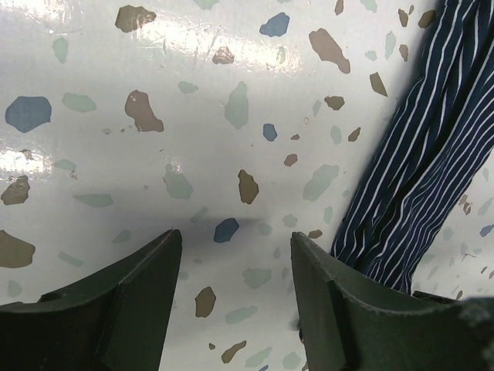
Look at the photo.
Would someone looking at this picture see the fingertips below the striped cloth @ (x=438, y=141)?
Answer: yes
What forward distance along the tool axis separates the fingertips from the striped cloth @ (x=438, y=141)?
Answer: 5.3 centimetres
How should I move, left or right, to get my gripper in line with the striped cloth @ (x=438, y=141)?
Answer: right
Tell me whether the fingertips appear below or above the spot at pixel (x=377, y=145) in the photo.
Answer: below
